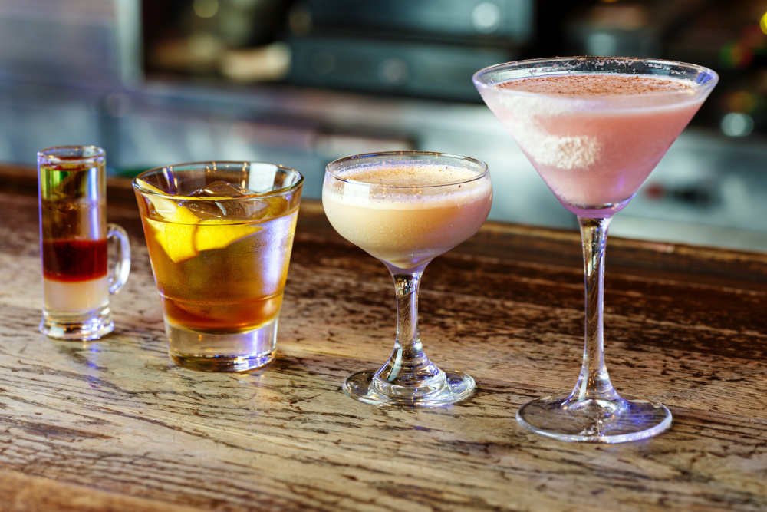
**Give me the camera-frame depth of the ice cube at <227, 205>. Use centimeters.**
70.1

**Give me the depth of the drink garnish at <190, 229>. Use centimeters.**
70.4

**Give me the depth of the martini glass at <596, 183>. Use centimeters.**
64.3

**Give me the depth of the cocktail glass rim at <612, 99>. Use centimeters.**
60.3

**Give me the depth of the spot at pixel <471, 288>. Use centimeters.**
85.0

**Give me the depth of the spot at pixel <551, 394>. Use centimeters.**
68.9

